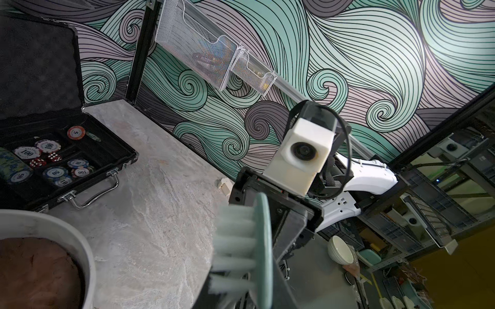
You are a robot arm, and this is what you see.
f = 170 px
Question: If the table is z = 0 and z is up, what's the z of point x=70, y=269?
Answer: Measured up from the table, point x=70, y=269 is at 0.13 m.

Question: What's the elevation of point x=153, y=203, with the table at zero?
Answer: Point x=153, y=203 is 0.00 m above the table.

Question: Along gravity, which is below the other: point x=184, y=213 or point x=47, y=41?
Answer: The one that's lower is point x=184, y=213.

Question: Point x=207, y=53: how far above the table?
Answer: Relative to the table, the height of point x=207, y=53 is 0.35 m.

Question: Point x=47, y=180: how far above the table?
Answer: Point x=47, y=180 is 0.03 m above the table.

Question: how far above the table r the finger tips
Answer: The tool tip's height over the table is 0.39 m.

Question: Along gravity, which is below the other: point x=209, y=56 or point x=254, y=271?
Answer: Of point x=209, y=56 and point x=254, y=271, point x=209, y=56 is lower.

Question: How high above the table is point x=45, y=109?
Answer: Point x=45, y=109 is 0.07 m above the table.

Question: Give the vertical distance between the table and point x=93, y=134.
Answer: Measured up from the table, point x=93, y=134 is at 0.03 m.

